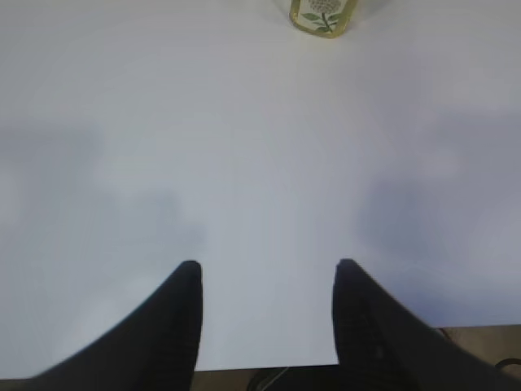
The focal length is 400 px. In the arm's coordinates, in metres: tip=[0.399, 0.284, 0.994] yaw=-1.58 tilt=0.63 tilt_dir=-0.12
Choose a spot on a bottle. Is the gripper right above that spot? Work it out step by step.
Bottle: pixel (322, 18)
Spot straight below the gripper: (242, 287)
Offset right in the image ≈ 0.071 m
Offset up in the image ≈ 0.248 m
Image right, in the arm's axes = (cos(yaw), sin(yaw)) = (cos(-1.58), sin(-1.58)) = (-0.009, -1.000)
Image up, in the arm's axes = (-sin(yaw), cos(yaw)) = (1.000, -0.009)
Move = offset right × image right + offset up × image up = 0.071 × (-0.009, -1.000) + 0.248 × (1.000, -0.009) = (0.247, -0.073) m
Goal = tip + move = (0.399, 0.284) + (0.247, -0.073) = (0.646, 0.211) m
Distance to move = √(0.247² + (-0.073)²) = 0.258 m
Lined up (within 0.02 m)? 0.258 ≥ 0.02, so no
